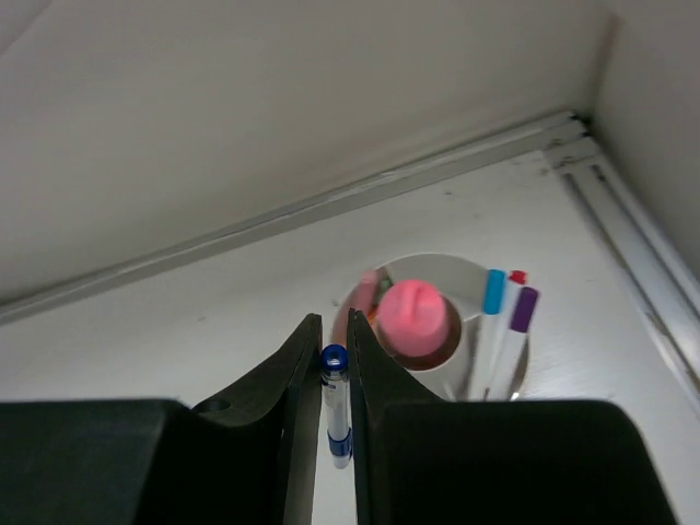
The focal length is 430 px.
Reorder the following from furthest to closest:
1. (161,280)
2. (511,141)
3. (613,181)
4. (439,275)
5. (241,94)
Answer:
(161,280) → (511,141) → (613,181) → (241,94) → (439,275)

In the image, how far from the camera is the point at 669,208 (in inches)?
16.11

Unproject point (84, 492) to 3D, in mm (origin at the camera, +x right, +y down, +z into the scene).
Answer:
(-19, 16, 30)

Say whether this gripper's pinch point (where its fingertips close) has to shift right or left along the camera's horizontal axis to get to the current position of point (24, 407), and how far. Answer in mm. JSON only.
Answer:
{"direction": "left", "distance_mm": 21}

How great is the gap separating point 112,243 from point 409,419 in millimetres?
606

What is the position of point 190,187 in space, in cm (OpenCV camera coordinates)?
(-18.6, -9.0, 49.6)

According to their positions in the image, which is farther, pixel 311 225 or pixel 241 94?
pixel 311 225

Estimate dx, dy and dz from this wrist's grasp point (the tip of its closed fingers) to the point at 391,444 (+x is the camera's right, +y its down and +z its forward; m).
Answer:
(0.008, -0.006, -0.118)

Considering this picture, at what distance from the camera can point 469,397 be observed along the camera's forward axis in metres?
0.288

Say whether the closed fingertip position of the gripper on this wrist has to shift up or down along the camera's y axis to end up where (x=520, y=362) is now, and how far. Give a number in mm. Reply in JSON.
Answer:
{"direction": "down", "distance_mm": 47}

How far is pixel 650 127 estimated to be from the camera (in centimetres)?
40.4

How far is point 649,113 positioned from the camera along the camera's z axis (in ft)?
1.311

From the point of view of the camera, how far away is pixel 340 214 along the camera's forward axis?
1.699ft

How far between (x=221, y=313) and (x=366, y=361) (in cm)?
42.8

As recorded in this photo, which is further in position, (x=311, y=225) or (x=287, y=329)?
(x=311, y=225)

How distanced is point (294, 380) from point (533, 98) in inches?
19.78

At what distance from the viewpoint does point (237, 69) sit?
0.384 meters

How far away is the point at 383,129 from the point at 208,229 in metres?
0.259

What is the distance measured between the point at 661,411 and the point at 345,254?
319 millimetres

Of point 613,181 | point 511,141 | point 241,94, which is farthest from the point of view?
point 511,141

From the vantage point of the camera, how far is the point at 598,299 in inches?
15.20

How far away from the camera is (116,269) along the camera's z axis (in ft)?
1.902

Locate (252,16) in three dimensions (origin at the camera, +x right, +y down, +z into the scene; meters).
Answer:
(-0.081, -0.202, 0.348)

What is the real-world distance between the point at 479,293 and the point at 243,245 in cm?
31.2

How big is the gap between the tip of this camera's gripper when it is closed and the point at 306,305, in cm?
32.4

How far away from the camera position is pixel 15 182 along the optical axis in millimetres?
438

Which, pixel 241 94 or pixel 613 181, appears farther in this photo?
pixel 613 181
